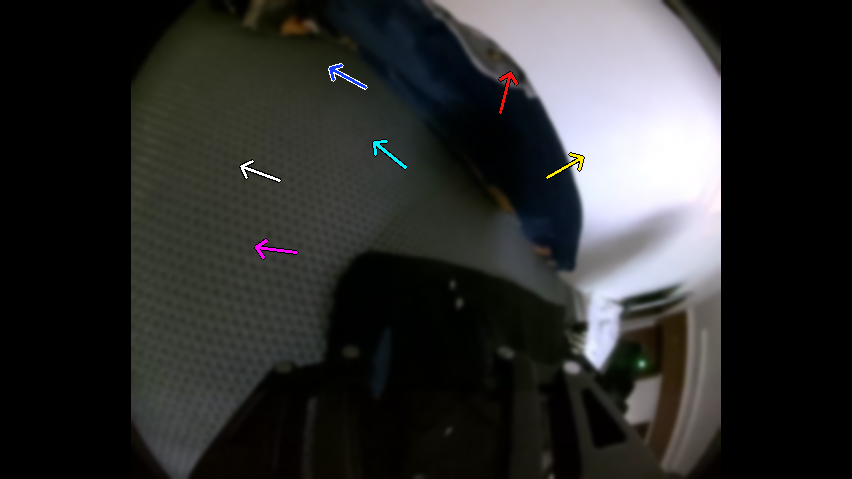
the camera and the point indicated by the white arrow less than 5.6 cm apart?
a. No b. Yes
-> a
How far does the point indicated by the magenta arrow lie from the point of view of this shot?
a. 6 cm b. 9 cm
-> b
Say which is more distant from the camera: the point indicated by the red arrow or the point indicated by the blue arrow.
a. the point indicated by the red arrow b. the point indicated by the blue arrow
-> a
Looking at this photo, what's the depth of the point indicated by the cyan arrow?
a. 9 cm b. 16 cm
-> b
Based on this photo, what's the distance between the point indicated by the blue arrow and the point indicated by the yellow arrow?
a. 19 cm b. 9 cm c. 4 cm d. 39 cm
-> d
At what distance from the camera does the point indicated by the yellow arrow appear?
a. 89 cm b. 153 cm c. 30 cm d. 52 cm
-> c
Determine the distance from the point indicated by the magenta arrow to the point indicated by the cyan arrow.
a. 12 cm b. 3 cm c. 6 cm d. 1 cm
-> a
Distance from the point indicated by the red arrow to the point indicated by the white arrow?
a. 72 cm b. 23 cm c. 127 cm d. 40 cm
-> b
